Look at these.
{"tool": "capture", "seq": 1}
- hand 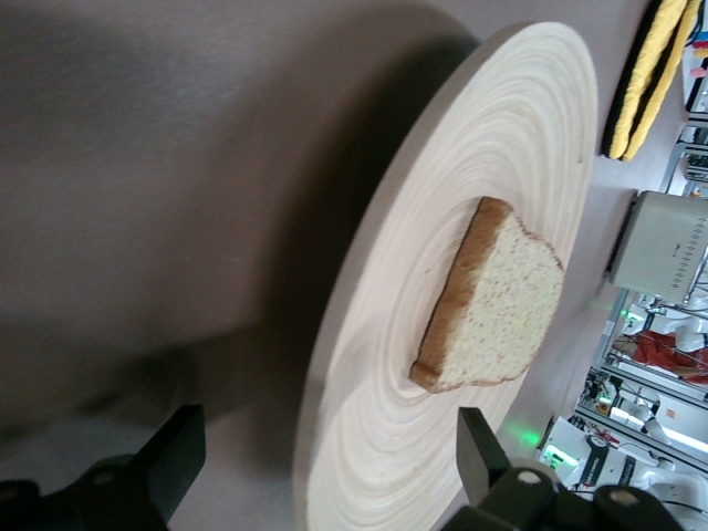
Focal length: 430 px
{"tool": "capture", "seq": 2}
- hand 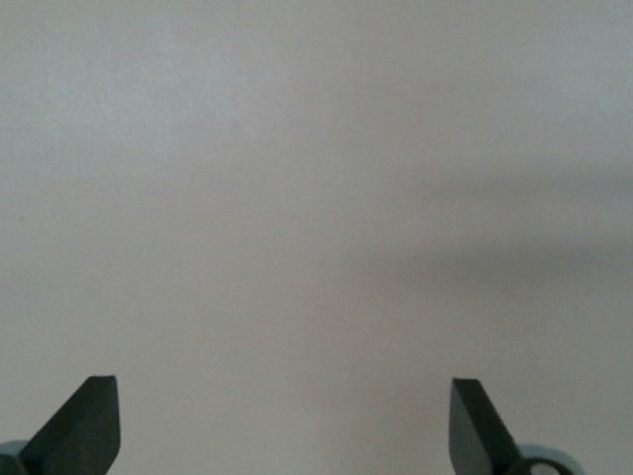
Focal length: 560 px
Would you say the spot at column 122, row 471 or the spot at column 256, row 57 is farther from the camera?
the spot at column 122, row 471
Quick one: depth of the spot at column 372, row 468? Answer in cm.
65.7 cm
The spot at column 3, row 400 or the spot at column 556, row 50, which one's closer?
the spot at column 556, row 50
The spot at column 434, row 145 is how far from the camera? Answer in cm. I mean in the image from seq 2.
58.7 cm
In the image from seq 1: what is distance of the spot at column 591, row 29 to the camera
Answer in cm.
37.3 cm
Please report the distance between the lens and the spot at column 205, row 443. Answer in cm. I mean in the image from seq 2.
65.8 cm
